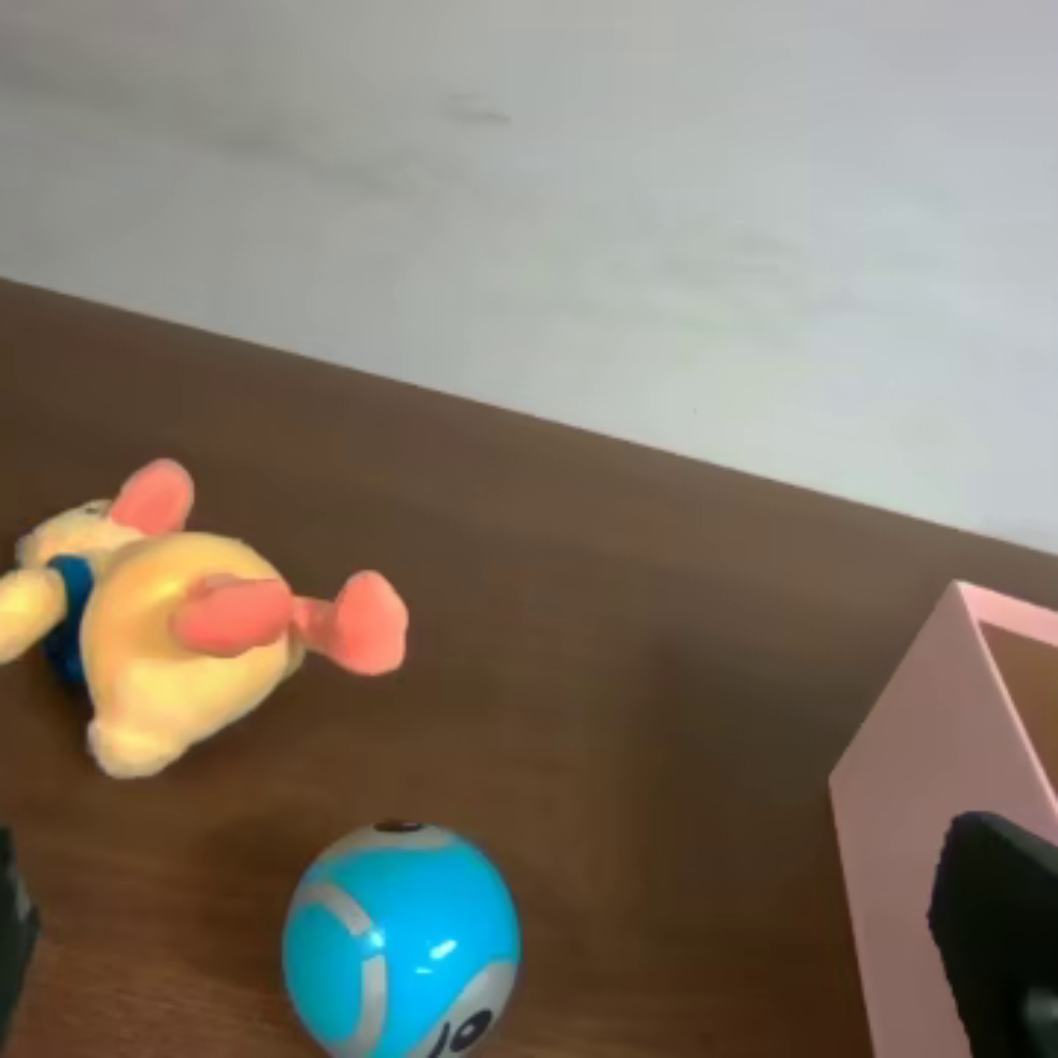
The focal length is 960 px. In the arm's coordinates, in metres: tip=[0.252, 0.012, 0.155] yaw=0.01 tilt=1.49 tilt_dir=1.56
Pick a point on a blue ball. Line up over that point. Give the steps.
Blue ball: at (401, 921)
Where the gripper would land: below the picture
Offset right in the picture ≈ 0.009 m
Offset up in the picture ≈ 0.076 m
Picture right, in the arm's axes = (cos(yaw), sin(yaw)) = (cos(0.01), sin(0.01)) = (1.000, 0.010)
Picture up, in the arm's axes = (-sin(yaw), cos(yaw)) = (-0.010, 1.000)
Move = offset right × picture right + offset up × picture up = 0.009 × (1.000, 0.010) + 0.076 × (-0.010, 1.000) = (0.008, 0.076) m
New position = tip + move = (0.252, 0.012) + (0.008, 0.076) = (0.260, 0.088) m
Distance to move = √(0.008² + 0.076²) = 0.076 m
Lined up already (within 0.02 m)? 0.076 ≥ 0.02, so no
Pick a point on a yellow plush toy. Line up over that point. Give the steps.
Yellow plush toy: at (166, 615)
Where the gripper would land: below the picture
Offset right in the picture ≈ -0.069 m
Offset up in the picture ≈ 0.161 m
Picture right, in the arm's axes = (cos(yaw), sin(yaw)) = (cos(0.01), sin(0.01)) = (1.000, 0.010)
Picture up, in the arm's axes = (-sin(yaw), cos(yaw)) = (-0.010, 1.000)
Move = offset right × picture right + offset up × picture up = -0.069 × (1.000, 0.010) + 0.161 × (-0.010, 1.000) = (-0.071, 0.160) m
New position = tip + move = (0.252, 0.012) + (-0.071, 0.160) = (0.181, 0.172) m
Distance to move = √((-0.071)² + 0.160²) = 0.175 m
Lined up already (within 0.02 m)? 0.175 ≥ 0.02, so no
